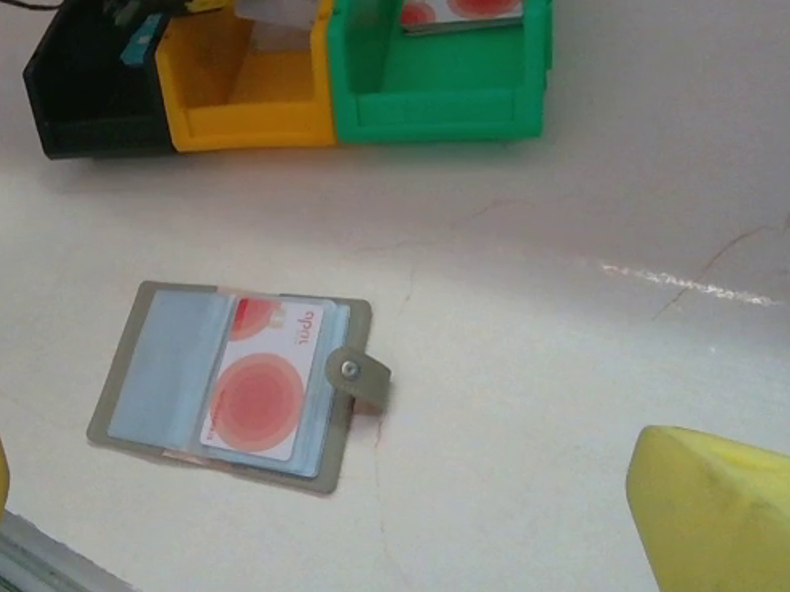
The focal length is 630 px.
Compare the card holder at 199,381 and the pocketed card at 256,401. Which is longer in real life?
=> The card holder.
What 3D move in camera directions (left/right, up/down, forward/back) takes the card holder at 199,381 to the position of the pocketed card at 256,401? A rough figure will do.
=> 3 cm to the right, then 1 cm down, then 2 cm back.
